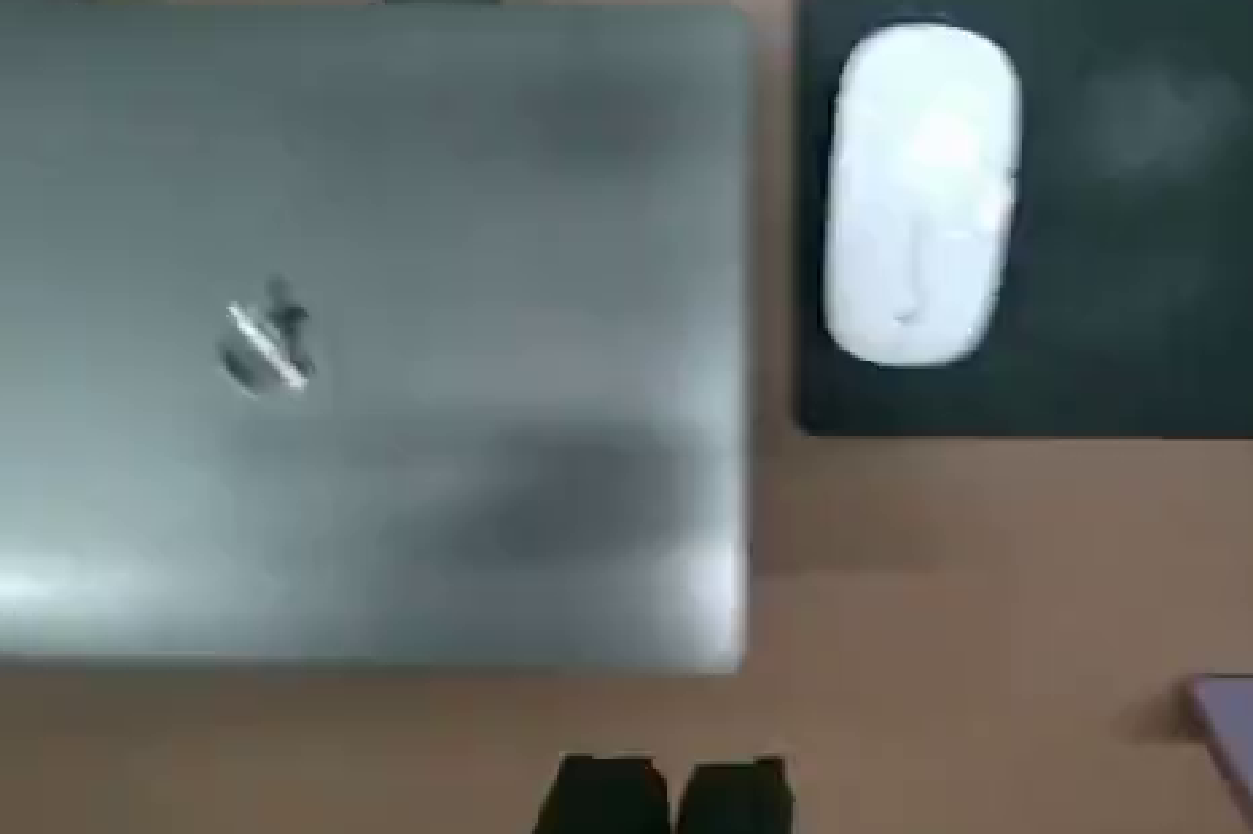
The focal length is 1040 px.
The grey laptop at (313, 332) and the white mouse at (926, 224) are 19.8 cm apart.
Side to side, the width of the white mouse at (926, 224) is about 5.9 cm.
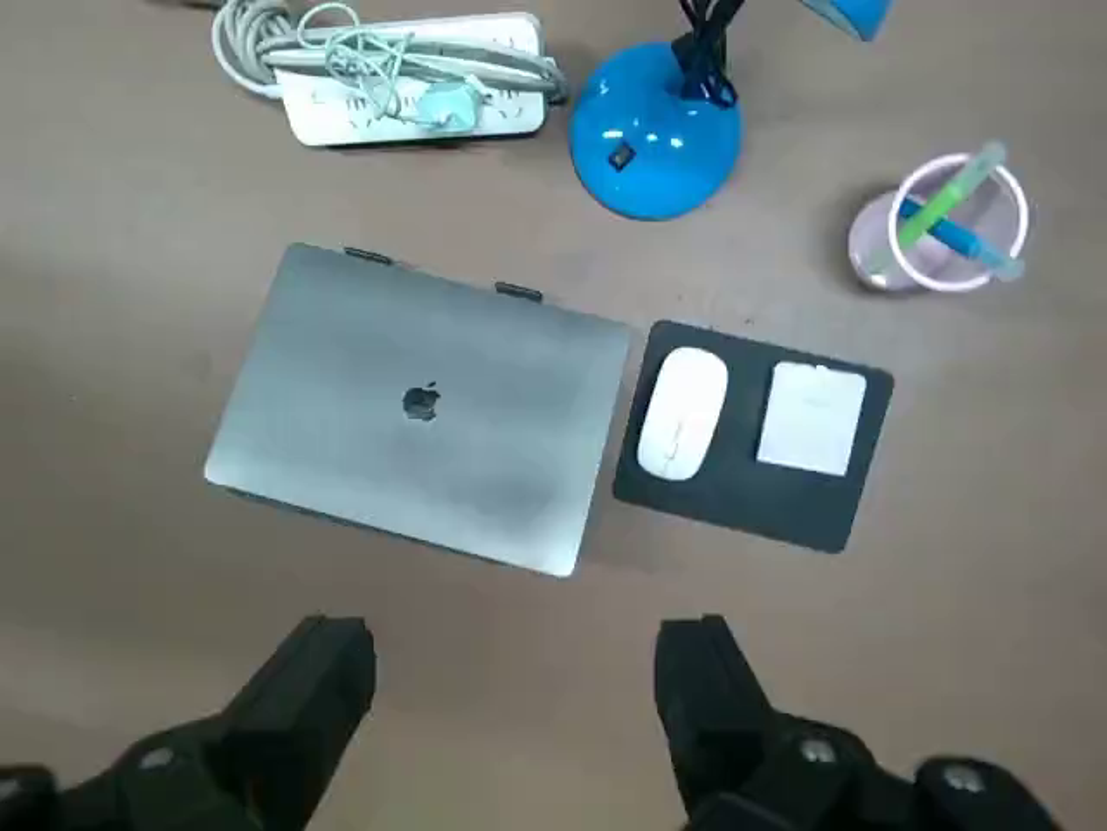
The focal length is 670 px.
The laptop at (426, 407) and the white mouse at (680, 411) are 20.7 cm apart.
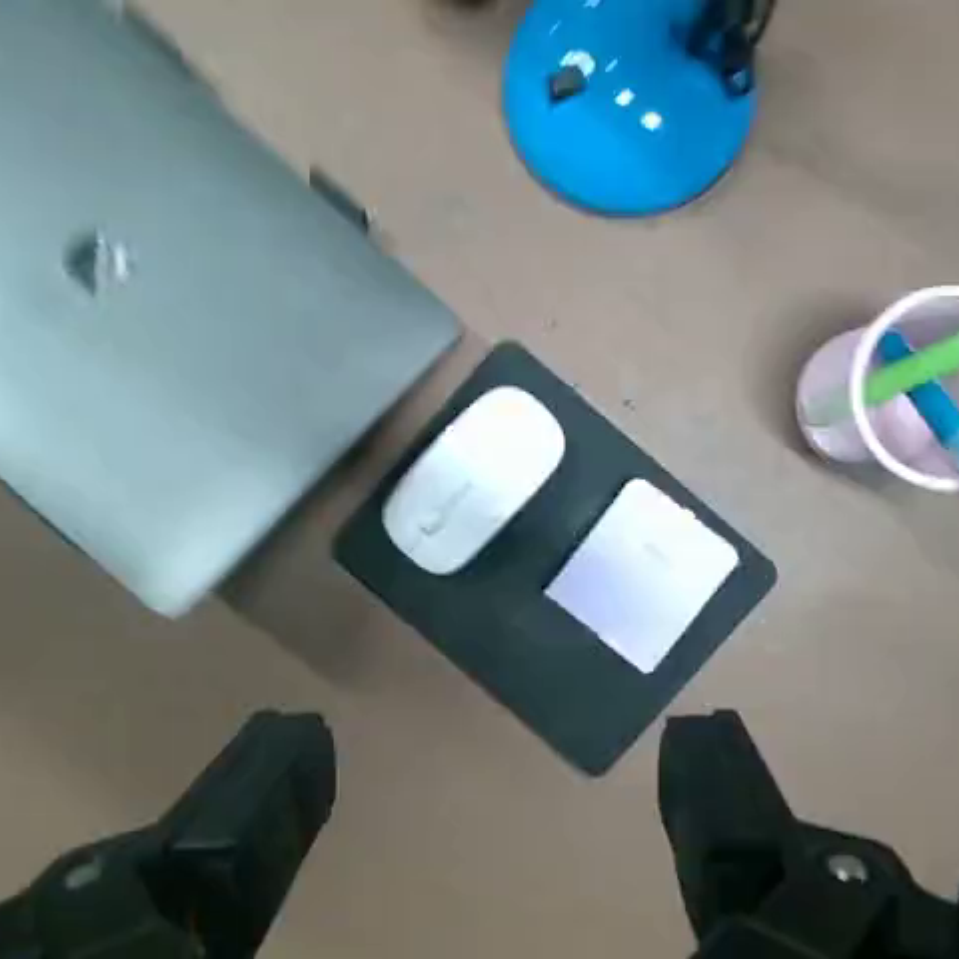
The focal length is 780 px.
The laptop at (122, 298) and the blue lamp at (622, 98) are 26.5 cm apart.
